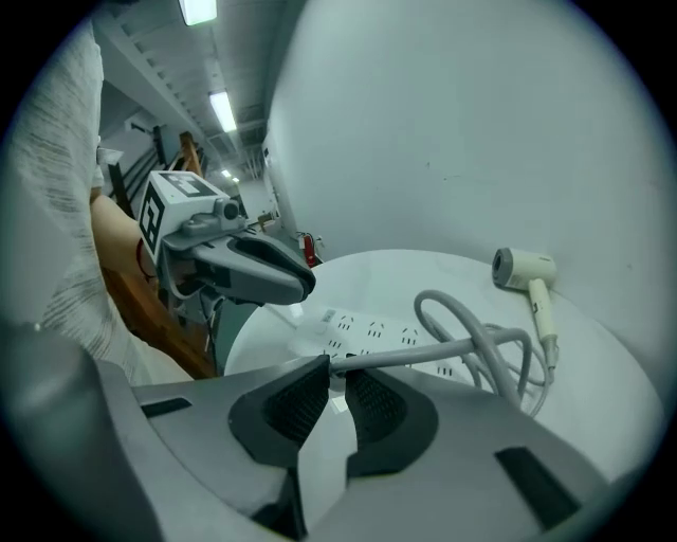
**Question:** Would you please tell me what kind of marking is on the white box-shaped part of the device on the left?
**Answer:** Black-and-white square marker patterns

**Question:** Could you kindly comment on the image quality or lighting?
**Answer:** The image has a cool greenish tint and strong fisheye distortion, with dark corners around the circular view.

**Question:** Which lies at a shorter distance from the camera: the spot at pixel (275, 332) or the white power strip located at (382, 332)?
**Answer:** the white power strip located at (382, 332)

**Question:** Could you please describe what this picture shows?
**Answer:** A wide-angle view from a gripper shows its jaws at a grey cable above a round white table with a power strip and a hair dryer, while a person on the left holds another gripper device.

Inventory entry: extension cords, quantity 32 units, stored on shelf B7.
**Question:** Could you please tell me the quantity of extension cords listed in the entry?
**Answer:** The entry lists a quantity of 32 units.

**Question:** How far does the spot at pixel (348, 367) sit from the white power strip located at (382, 332)?
**Answer:** About 11.2 cm.

**Question:** please estimate depth for the spot at pixel (266, 148)
**Answer:** That's 221.5 cm.

**Question:** Distance of the spot at pixel (204, 294) relative to the spot at pixel (271, 383)?
**Answer:** Straight line: 13.5 cm.

